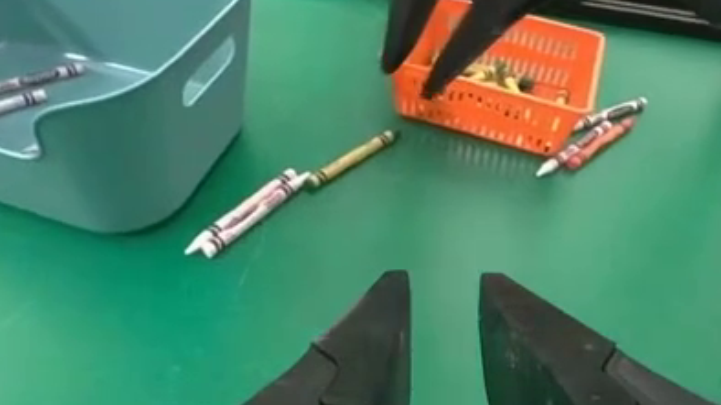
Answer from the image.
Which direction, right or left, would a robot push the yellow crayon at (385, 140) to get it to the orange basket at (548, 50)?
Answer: right
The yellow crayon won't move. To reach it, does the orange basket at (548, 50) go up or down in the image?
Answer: down
